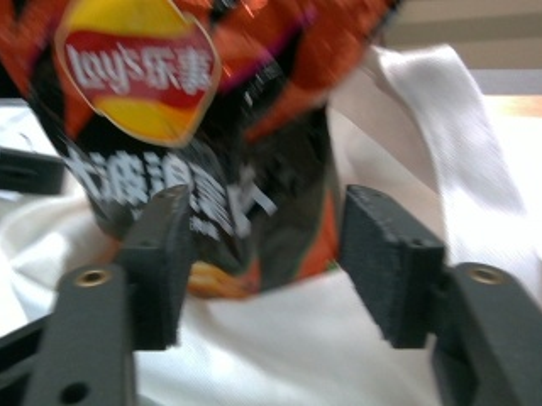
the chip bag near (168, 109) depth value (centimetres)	11.9
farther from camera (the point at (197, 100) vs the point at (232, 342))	point at (232, 342)
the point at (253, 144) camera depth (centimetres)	11.7
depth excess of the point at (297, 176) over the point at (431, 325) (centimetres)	5.3
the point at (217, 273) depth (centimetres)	14.9
